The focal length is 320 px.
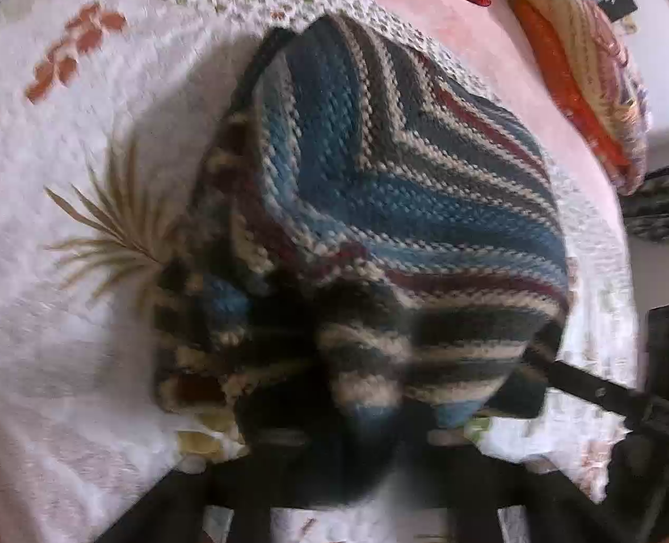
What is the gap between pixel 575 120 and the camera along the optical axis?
584mm

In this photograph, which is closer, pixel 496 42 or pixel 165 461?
pixel 165 461

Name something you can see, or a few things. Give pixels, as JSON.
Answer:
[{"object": "striped knit garment", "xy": [416, 206]}, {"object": "floral quilt", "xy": [21, 280]}]

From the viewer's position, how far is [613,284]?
20.50 inches

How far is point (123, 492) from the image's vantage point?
0.352ft

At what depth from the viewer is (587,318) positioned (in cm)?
39.7

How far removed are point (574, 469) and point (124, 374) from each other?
582 millimetres

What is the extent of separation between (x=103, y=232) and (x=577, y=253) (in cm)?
57.4

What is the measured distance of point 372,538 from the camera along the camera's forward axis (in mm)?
165

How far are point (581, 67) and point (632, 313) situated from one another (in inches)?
26.99

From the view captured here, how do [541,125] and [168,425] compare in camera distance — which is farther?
[541,125]

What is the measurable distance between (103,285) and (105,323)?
1.8 centimetres

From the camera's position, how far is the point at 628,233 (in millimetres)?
1778

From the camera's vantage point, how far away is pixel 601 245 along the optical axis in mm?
501

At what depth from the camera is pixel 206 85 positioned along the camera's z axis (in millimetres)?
172

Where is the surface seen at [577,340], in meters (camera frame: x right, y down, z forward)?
(0.348, 0.094, 0.362)

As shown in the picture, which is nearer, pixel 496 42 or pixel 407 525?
pixel 407 525

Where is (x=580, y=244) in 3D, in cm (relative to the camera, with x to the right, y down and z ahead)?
(40.8, -5.6, 42.5)
